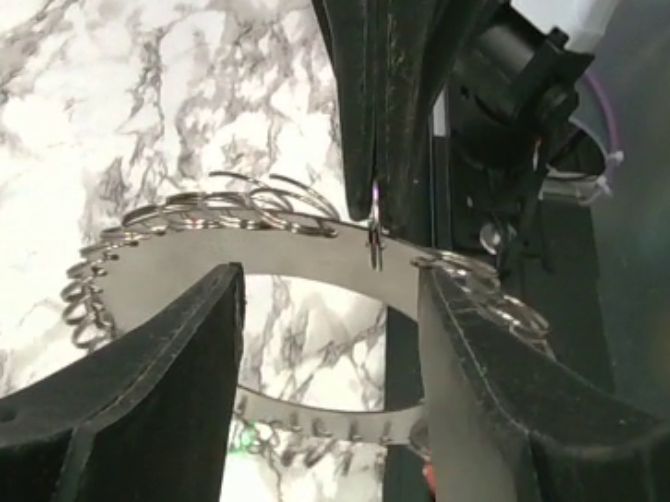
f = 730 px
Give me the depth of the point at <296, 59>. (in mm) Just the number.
621
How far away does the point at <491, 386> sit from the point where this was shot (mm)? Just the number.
85
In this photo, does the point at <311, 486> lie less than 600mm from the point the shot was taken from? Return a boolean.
true
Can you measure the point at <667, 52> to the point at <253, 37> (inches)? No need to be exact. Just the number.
16
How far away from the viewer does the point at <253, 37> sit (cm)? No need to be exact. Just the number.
63
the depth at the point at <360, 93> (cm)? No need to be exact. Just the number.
14
